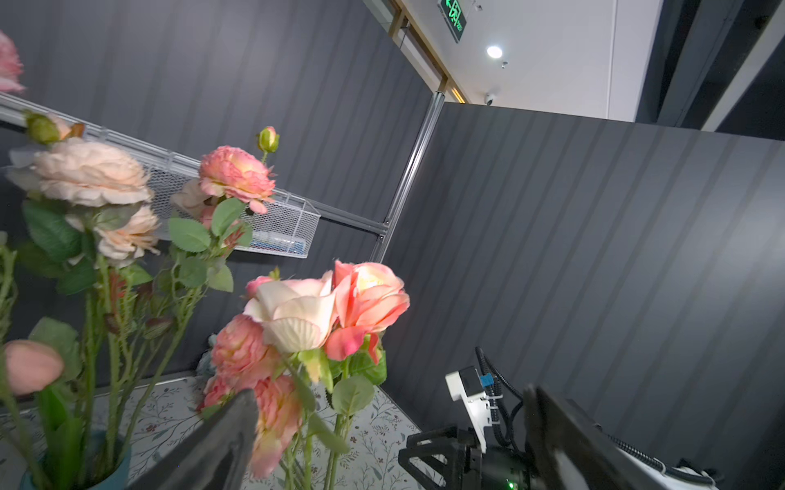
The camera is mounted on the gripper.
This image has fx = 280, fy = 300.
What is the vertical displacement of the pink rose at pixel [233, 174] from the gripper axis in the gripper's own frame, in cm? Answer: Up: 2.1 centimetres
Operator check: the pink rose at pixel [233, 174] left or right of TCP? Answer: Left
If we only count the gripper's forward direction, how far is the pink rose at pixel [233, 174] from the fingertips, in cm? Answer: Roughly 22.7 centimetres
